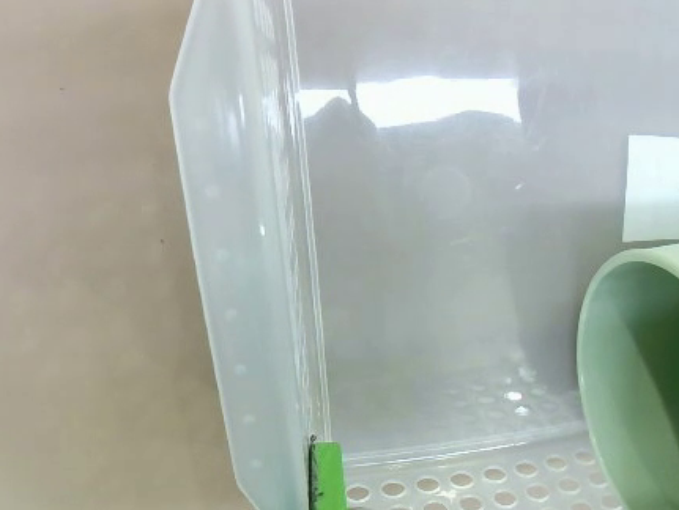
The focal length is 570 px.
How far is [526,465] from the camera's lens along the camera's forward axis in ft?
0.608

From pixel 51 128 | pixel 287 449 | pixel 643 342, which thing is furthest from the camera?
pixel 643 342

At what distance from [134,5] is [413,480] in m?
0.173

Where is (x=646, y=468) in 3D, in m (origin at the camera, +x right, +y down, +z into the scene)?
(0.101, 0.066, 0.158)

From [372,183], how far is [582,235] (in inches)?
2.82

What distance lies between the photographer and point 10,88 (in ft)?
0.464

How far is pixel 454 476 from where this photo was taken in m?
0.184

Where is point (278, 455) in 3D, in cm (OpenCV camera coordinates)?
(-1.0, 3.5, 9.5)

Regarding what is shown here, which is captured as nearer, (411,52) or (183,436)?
(411,52)

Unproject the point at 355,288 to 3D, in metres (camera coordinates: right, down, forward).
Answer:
(0.005, 0.010, 0.172)

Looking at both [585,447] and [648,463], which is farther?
[585,447]

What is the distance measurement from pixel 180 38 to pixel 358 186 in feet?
0.211

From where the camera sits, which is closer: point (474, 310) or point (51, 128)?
point (51, 128)

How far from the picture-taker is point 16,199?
0.151 meters

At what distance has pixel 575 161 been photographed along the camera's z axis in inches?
6.45

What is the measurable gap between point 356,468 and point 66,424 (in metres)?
0.103

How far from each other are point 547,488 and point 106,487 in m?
0.157

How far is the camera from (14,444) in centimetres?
17.5

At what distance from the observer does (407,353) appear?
6.99 inches

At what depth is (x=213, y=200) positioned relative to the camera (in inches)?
3.25

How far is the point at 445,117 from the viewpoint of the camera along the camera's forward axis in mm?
155

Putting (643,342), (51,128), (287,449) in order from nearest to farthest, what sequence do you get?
1. (287,449)
2. (51,128)
3. (643,342)

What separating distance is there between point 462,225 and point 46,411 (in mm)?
150
